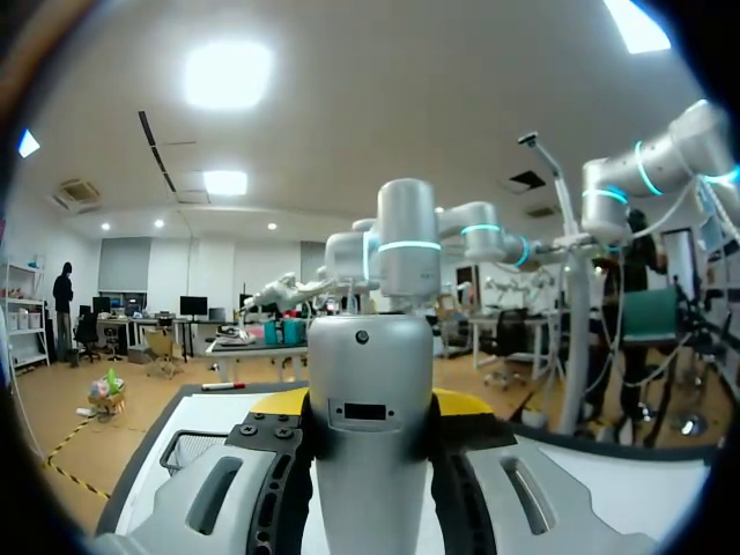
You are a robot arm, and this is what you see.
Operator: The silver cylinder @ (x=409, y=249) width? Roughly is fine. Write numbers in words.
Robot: Eighty-seven millimetres
